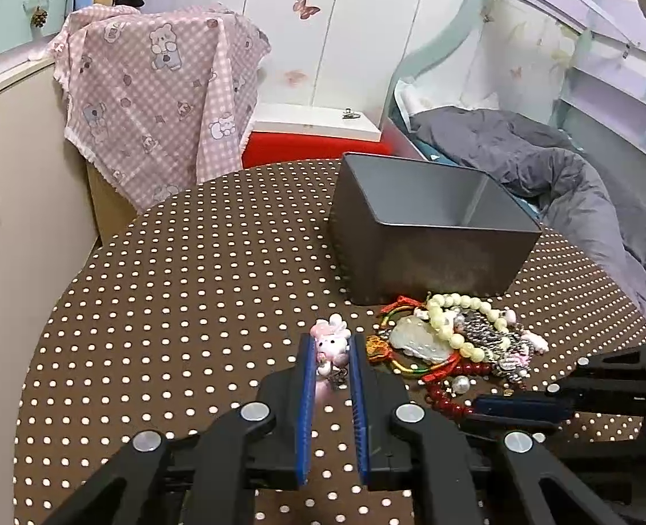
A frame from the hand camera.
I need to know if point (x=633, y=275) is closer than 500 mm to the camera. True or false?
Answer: False.
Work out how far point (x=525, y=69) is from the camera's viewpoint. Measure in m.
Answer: About 1.562 m.
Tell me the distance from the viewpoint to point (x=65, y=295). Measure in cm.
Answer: About 19.1 cm.
